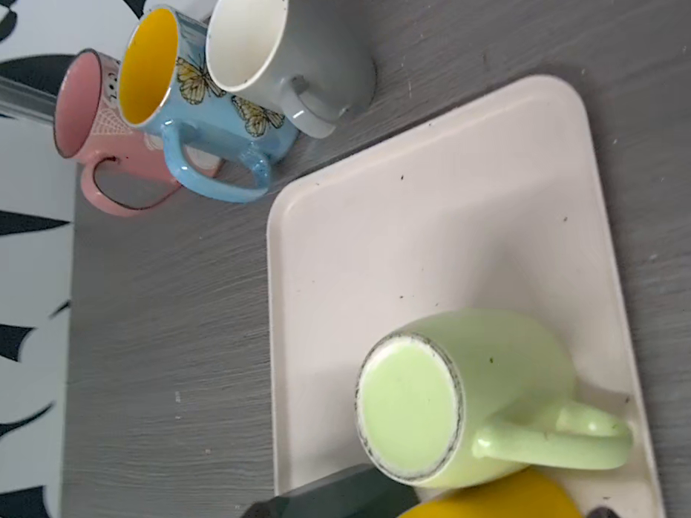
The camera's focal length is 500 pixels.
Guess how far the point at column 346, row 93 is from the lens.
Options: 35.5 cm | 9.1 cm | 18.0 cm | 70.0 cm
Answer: 35.5 cm
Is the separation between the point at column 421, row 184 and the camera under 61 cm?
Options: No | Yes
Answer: Yes
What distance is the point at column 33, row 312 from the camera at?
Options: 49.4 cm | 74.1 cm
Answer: 74.1 cm
